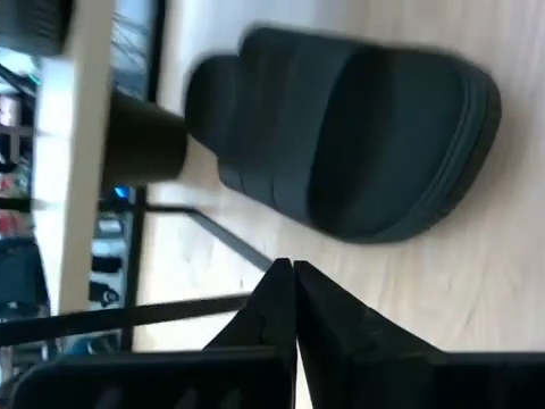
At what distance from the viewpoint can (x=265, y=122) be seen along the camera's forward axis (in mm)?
241

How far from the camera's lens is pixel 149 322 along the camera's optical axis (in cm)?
18.8

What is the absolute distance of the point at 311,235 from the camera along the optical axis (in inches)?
9.60

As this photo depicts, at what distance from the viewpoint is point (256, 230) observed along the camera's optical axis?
0.295 meters

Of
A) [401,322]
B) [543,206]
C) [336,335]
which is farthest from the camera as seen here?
[401,322]

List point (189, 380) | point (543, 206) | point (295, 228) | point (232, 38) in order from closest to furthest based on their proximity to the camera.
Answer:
point (189, 380) < point (543, 206) < point (295, 228) < point (232, 38)

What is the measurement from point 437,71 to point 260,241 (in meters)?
0.179

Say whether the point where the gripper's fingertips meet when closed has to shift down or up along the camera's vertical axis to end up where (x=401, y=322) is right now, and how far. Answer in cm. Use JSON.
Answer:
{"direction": "down", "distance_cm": 4.0}

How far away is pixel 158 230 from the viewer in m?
0.470

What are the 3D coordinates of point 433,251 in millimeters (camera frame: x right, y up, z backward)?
(77, -23, -179)

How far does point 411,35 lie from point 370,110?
48mm

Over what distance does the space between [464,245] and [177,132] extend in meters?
0.313

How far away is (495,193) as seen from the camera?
157 millimetres

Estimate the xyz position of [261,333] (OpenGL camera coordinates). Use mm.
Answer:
(-2, -22, -64)

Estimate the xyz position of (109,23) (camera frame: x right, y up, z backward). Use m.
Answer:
(-0.059, 0.066, -0.131)

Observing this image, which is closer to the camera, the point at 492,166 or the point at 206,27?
the point at 492,166

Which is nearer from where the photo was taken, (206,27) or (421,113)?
(421,113)

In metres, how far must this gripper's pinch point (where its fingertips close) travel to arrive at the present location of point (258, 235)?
0.185

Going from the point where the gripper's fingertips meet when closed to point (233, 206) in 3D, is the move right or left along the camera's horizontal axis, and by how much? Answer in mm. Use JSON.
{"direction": "left", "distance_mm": 41}

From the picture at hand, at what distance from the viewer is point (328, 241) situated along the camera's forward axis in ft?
0.760

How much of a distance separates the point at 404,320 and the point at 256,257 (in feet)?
0.439

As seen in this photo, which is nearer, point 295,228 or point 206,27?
point 295,228

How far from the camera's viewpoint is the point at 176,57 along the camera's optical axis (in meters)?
0.442

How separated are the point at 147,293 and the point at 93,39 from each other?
0.426 metres

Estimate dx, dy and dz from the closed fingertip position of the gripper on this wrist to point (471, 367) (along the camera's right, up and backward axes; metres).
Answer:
(0.013, 0.004, 0.074)

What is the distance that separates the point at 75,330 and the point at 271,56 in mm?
193

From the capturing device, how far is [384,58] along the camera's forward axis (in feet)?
0.581
